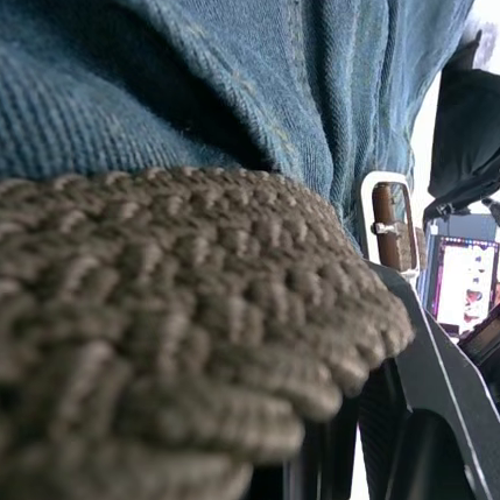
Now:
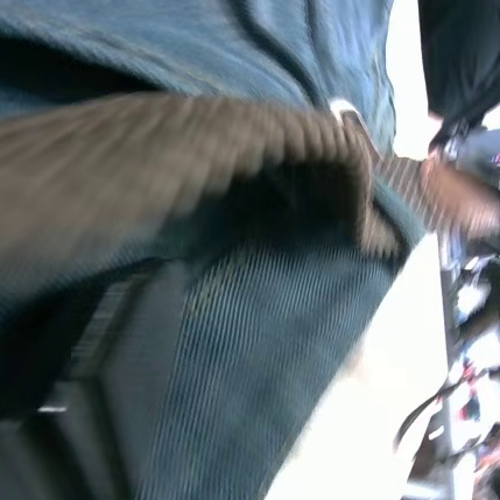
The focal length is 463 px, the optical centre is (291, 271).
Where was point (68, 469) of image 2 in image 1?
on the gripper
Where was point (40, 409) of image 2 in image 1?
on the gripper
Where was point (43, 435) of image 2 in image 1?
on the gripper
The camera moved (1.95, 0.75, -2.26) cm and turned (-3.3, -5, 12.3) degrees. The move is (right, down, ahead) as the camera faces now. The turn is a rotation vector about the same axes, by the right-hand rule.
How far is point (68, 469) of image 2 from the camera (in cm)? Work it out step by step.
Same point in image 1: it moves with the camera, so can't triangulate
Depth ~ 6.0 cm
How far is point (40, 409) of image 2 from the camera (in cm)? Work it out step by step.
Same point in image 1: it moves with the camera, so can't triangulate
Depth ~ 5.5 cm
